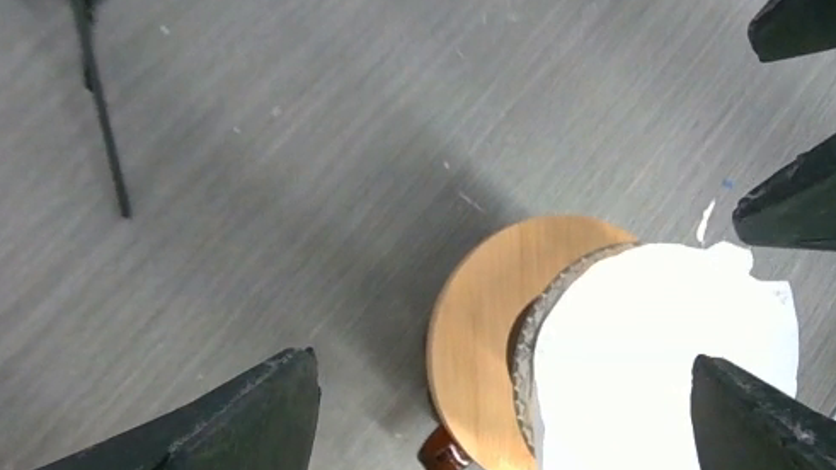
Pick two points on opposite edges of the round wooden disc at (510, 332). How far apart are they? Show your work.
True span ≈ 10.5 cm
Edges: (465, 450), (556, 217)
Span in pixels = √((556 - 465)² + (450 - 217)²) = 250 px
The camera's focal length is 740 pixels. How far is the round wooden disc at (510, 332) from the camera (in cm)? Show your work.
Depth = focal length × true span / span in pixels = 740 × 10.5 / 250 = 31.1 cm
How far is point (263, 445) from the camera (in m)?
0.116
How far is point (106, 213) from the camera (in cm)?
34.5
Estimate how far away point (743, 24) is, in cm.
47.1
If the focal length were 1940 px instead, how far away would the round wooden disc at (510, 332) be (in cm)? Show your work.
Depth = focal length × true span / span in pixels = 1940 × 10.5 / 250 = 81.5 cm
